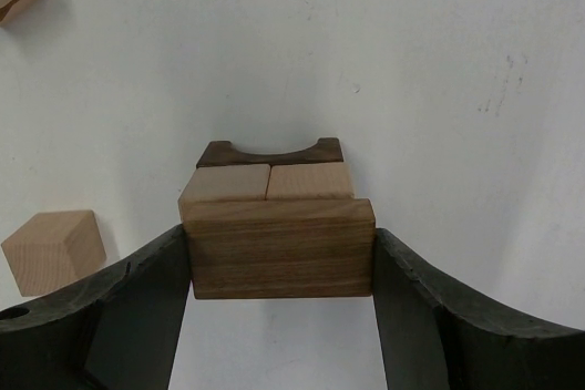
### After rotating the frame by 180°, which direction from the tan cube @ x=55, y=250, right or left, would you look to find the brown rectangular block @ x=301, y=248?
left

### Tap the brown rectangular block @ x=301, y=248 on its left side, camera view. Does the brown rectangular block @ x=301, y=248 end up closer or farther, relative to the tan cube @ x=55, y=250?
farther

